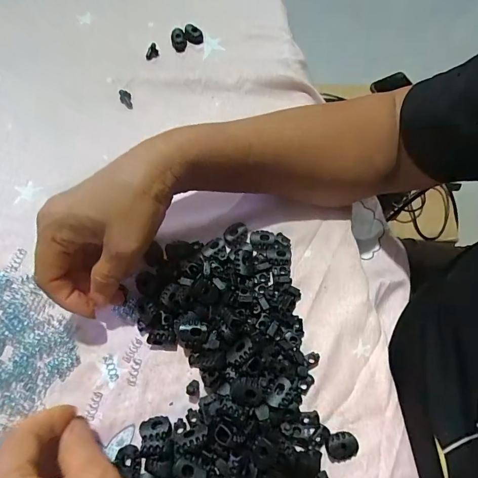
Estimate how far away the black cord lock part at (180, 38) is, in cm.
40.9
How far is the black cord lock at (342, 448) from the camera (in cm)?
25.6
